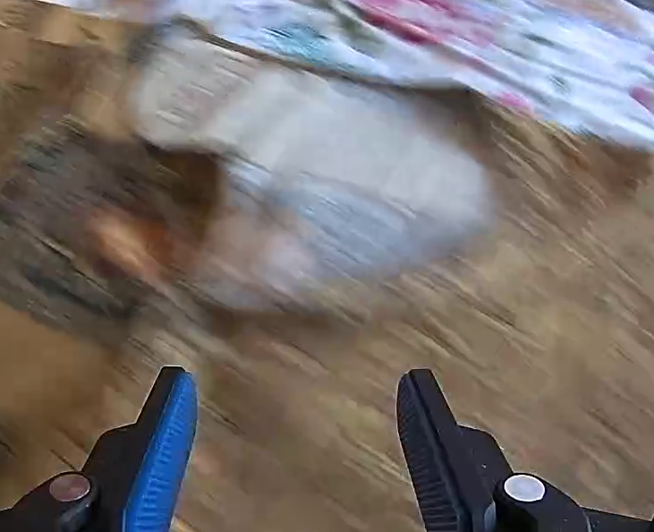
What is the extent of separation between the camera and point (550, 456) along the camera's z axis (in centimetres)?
17.2

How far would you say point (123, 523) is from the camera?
0.222ft

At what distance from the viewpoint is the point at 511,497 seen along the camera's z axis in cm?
7.3

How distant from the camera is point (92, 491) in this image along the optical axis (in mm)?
71

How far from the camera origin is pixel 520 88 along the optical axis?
58.7cm

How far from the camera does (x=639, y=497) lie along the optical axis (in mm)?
160

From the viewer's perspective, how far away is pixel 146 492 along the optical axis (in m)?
0.076
